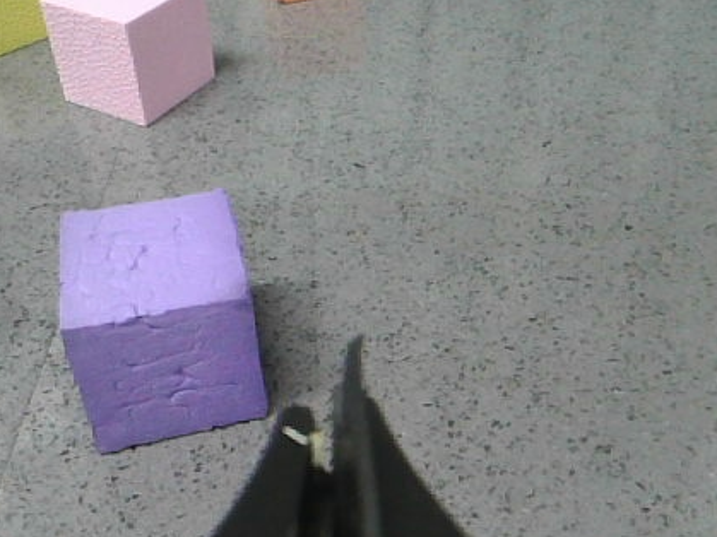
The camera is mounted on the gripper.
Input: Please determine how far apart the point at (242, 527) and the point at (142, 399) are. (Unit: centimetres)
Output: 20.1 centimetres
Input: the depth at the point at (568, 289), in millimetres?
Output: 342 millimetres
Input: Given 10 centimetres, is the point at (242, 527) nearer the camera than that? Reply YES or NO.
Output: YES
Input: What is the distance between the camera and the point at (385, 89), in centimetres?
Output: 46.9 centimetres
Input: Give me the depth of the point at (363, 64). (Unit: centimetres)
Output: 49.3 centimetres
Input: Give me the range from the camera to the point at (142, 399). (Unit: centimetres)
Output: 27.4 centimetres
